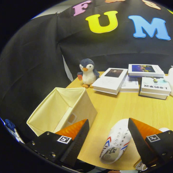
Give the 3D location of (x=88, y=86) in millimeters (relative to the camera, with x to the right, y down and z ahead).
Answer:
(12, -3, 616)

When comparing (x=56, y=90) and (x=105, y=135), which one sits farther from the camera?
(x=56, y=90)

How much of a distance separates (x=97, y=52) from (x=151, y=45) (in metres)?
0.539

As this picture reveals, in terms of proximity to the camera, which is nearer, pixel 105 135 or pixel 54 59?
pixel 105 135

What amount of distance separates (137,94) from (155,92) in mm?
106

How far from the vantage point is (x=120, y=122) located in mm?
237

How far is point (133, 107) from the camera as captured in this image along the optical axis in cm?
32.3

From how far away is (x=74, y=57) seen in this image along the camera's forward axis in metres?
0.935

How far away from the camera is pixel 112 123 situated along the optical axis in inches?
11.81

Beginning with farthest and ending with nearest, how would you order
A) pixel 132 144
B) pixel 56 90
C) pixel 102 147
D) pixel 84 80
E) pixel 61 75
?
pixel 61 75
pixel 84 80
pixel 56 90
pixel 102 147
pixel 132 144

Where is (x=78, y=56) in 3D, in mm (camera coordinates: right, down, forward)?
(-123, -414, 898)

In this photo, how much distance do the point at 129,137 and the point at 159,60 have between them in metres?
0.737

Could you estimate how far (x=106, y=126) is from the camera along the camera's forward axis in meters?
0.302

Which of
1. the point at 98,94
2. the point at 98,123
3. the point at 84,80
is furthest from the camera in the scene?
the point at 84,80

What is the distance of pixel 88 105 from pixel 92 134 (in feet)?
0.512

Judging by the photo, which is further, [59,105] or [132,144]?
[59,105]

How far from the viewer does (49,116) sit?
344mm

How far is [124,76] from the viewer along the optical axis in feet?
1.591

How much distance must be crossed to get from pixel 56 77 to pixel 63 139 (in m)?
1.024

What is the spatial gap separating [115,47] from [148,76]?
445 mm

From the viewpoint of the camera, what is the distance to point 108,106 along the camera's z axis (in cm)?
39.1

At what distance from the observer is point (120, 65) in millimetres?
705

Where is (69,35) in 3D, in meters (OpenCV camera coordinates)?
(-0.257, -0.688, 0.733)
